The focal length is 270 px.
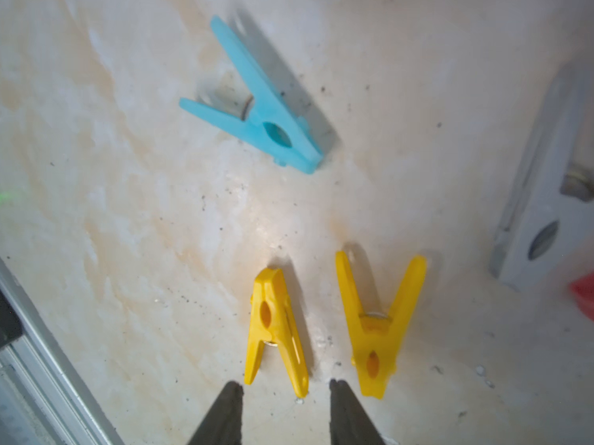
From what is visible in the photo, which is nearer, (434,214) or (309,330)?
(434,214)

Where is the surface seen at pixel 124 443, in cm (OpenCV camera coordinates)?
(-13.2, 15.8, 19.3)

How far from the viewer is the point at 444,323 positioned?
0.099m

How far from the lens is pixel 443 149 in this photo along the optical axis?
8.6 cm

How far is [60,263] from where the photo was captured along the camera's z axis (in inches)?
6.29

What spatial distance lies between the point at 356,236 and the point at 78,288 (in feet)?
0.572

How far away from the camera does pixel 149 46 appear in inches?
4.21

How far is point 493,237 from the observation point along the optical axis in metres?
0.088

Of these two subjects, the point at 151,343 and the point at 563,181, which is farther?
the point at 151,343

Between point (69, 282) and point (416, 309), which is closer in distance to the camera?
point (416, 309)

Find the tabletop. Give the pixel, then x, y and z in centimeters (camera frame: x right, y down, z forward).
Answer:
(158, 230), at (-6.9, 0.4, 12.9)

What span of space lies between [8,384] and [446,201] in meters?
0.341

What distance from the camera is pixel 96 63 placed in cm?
11.7

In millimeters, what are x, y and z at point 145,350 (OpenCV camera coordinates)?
(-93, 73, 156)

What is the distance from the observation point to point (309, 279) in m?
0.111

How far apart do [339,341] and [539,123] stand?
0.096 m

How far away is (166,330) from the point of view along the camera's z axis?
5.75 inches

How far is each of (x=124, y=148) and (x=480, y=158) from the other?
0.143 m
